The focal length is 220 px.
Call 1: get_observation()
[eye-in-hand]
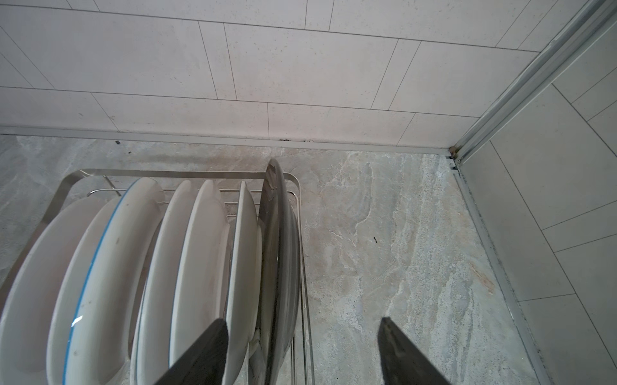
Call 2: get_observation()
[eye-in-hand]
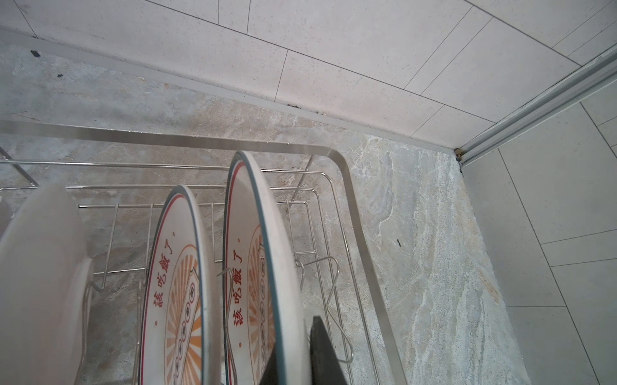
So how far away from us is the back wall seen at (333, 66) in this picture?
That's 34.5 cm.
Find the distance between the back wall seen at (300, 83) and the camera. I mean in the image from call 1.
The depth is 40.4 cm.
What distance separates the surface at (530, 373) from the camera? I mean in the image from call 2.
Somewhere near 38.5 cm.
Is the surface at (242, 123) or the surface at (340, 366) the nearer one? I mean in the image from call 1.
I'd say the surface at (340, 366).
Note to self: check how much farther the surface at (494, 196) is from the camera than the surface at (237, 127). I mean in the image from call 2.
Around 14.0 cm deeper.
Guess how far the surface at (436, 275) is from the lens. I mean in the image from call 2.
Estimated at 34.8 cm.
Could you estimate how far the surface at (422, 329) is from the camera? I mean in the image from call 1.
33.1 cm.
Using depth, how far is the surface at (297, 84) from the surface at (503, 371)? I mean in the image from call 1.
That's roughly 53.9 cm.
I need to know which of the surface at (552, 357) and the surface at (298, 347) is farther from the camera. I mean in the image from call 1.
It would be the surface at (552, 357).
